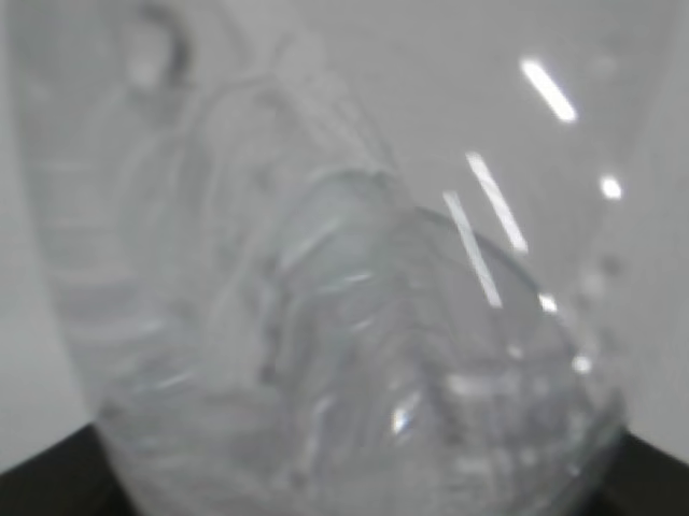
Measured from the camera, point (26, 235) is 14.3in away.
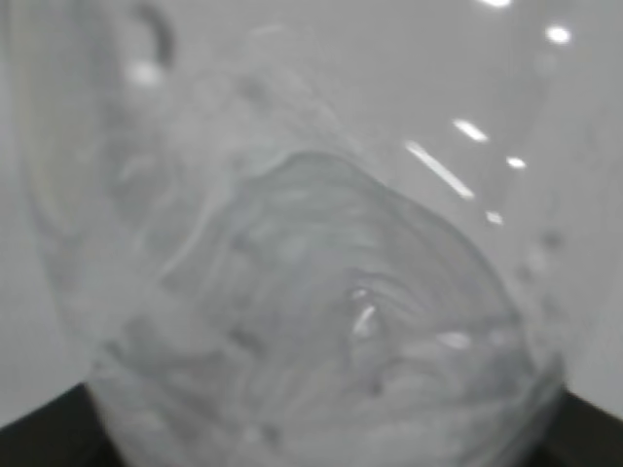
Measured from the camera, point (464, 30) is 13.1in away.
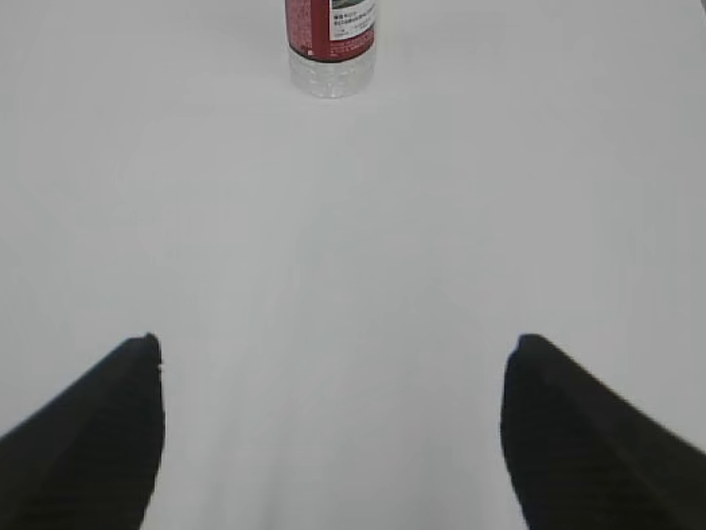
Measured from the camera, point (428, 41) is 20.3in away.
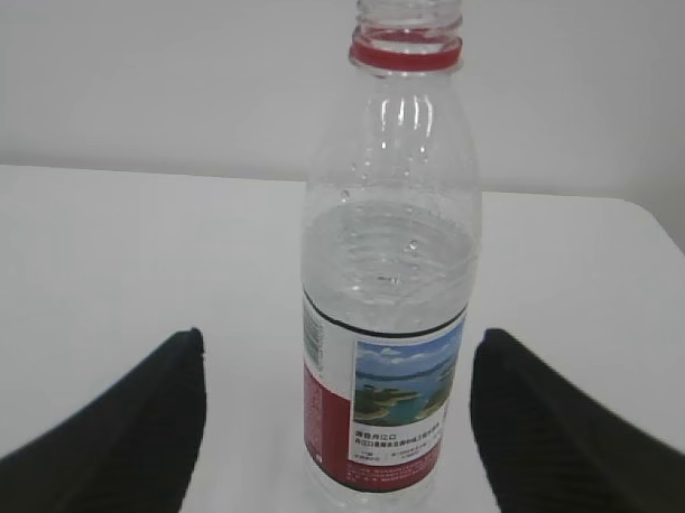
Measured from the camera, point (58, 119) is 20.0in away.
